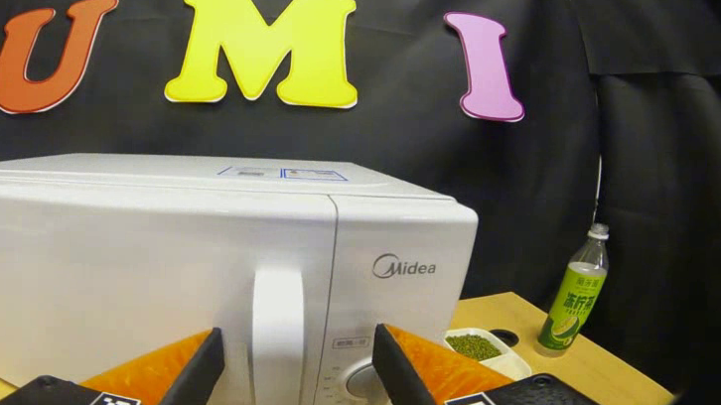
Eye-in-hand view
<question>At what distance from the camera does the white microwave at (119, 281) appear in centimeters? Use a full sentence.</question>
<answer>The estimated depth of the white microwave at (119, 281) from the camera is 10.4 centimeters.</answer>
<question>is pixel (264, 5) nearer to camera compared to pixel (324, 201)</question>
<answer>Nope.</answer>
<question>How far into the scene is pixel (322, 72), counting from the camera in centimeters? Use a full sentence.</question>
<answer>The depth at pixel (322, 72) is 49.8 centimeters.</answer>
<question>Depth-wise, which is further back, pixel (182, 130) or pixel (228, 382)? Use a full sentence.</question>
<answer>Of pixel (182, 130) and pixel (228, 382), the one sitting further away is pixel (182, 130).</answer>
